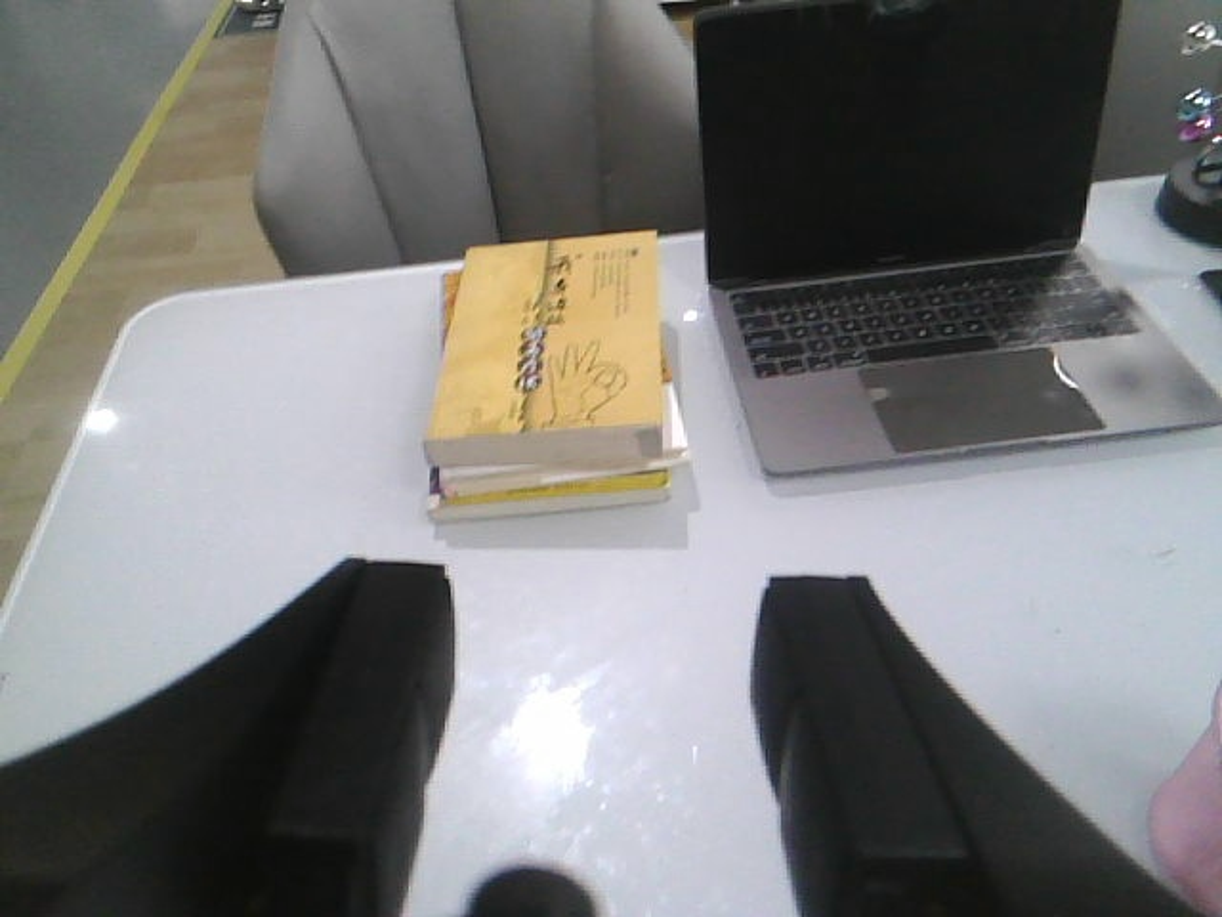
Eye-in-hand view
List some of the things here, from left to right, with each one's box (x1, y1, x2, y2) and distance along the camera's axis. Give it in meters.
1. gray chair: [254, 0, 703, 275], 0.986 m
2. yellow book: [424, 231, 664, 466], 0.611 m
3. yellow book: [428, 470, 670, 522], 0.584 m
4. gray laptop: [695, 0, 1222, 474], 0.713 m

